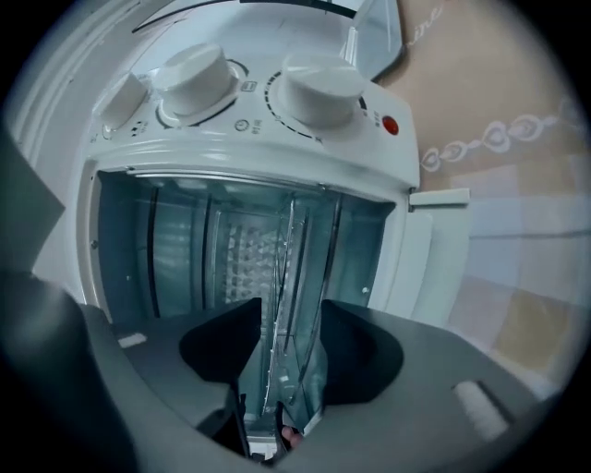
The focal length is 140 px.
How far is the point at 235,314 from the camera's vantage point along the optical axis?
67mm

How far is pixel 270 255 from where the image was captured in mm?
304

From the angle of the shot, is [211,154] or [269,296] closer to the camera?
[211,154]

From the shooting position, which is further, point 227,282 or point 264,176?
point 227,282

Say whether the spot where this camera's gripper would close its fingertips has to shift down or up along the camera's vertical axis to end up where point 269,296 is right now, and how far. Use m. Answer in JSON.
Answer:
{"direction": "down", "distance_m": 0.098}

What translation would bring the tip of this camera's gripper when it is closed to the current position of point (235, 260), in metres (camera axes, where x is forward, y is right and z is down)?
(0.187, -0.119, 0.010)

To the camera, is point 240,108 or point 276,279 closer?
point 240,108

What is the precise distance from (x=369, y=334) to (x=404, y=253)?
0.152 ft

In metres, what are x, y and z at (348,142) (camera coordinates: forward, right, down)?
(0.056, 0.026, -0.042)

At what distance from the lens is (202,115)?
4.6 cm

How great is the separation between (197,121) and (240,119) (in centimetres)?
2.1

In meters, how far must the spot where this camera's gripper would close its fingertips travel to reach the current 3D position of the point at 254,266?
0.211

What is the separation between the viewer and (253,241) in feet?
0.969

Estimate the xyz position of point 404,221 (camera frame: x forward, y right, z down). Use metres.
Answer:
(0.067, 0.064, -0.006)

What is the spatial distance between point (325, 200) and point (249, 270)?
259mm

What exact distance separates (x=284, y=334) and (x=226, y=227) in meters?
0.293

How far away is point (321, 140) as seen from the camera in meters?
0.054

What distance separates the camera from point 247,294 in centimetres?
30.5

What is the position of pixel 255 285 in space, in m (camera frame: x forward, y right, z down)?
(0.306, -0.087, 0.121)

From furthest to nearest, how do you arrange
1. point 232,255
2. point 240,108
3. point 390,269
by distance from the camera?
point 232,255 → point 390,269 → point 240,108

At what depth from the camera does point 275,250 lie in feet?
0.997

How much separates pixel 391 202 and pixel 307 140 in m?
0.059

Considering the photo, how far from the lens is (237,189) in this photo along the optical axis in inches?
3.74

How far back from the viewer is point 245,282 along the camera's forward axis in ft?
0.989

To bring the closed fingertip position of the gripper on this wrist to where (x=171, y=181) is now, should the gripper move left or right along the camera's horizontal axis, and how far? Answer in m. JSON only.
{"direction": "left", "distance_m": 0.079}

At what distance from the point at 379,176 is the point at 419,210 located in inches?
1.18

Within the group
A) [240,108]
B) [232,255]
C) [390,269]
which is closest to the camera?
[240,108]
